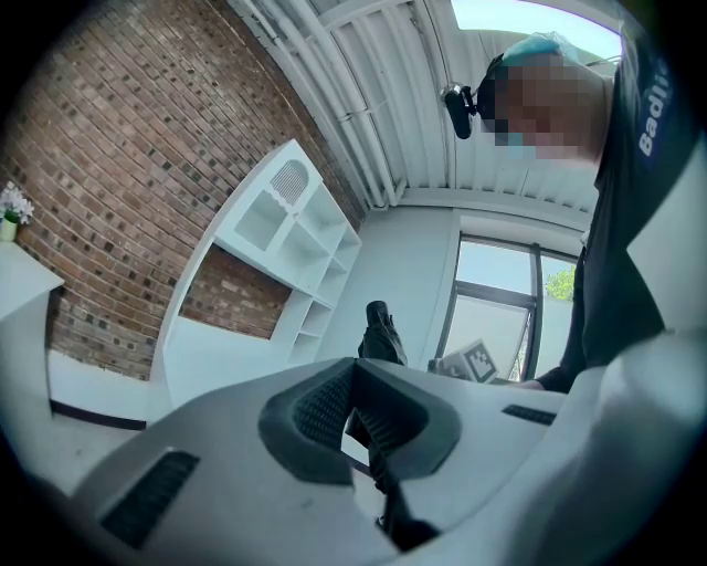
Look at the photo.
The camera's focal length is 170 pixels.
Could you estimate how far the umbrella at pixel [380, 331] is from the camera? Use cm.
23.6 cm
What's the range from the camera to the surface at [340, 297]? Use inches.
68.4 in
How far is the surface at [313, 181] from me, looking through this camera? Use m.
0.907 m
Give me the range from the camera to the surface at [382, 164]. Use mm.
1370 mm
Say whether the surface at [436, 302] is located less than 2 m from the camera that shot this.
yes
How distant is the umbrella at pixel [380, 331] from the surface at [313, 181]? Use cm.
99.0 cm
